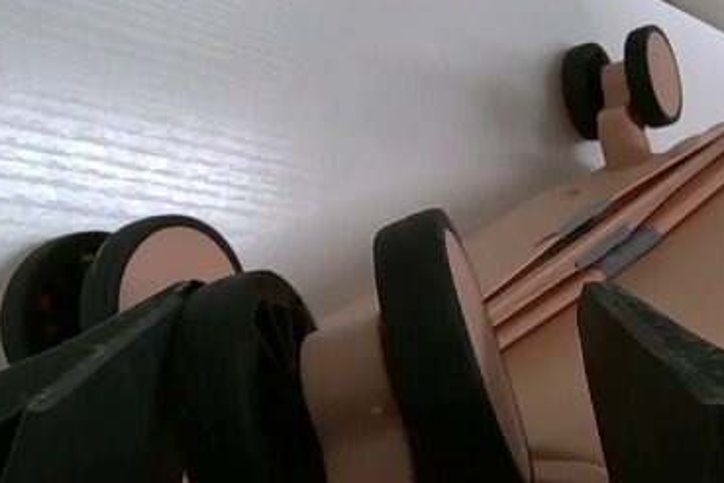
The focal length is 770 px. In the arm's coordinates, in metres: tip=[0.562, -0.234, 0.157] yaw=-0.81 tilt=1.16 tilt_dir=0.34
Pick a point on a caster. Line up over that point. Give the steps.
Caster: pixel (53, 313)
Where the gripper would land: (385, 289)
Offset right in the picture ≈ -0.020 m
Offset up in the picture ≈ -0.007 m
Picture right, in the arm's axes = (cos(yaw), sin(yaw)) = (cos(-0.81), sin(-0.81)) = (0.689, -0.724)
Picture up, in the arm's axes = (-sin(yaw), cos(yaw)) = (0.724, 0.689)
Move = offset right · picture right + offset up · picture up = -0.020 · (0.689, -0.724) + (-0.007) · (0.724, 0.689) = (-0.019, 0.010) m
New position = tip + move = (0.562, -0.234) + (-0.019, 0.010) = (0.543, -0.224) m
Length of the move = √((-0.019)² + 0.010²) = 0.021 m
Lined up already (within 0.02 m)? 0.021 ≥ 0.02, so no
